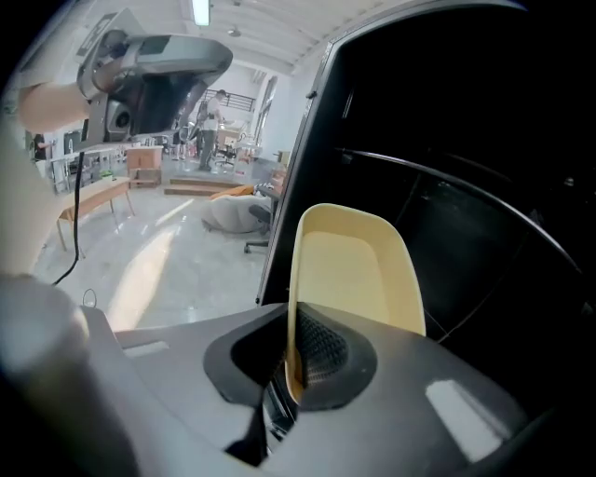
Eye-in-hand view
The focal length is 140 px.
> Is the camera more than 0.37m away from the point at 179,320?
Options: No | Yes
Yes
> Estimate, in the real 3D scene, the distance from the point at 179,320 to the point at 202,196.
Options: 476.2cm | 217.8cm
217.8cm
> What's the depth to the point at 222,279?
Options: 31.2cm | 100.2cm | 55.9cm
100.2cm
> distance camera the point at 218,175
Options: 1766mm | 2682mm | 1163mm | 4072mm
2682mm
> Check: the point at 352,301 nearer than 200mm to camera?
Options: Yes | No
Yes
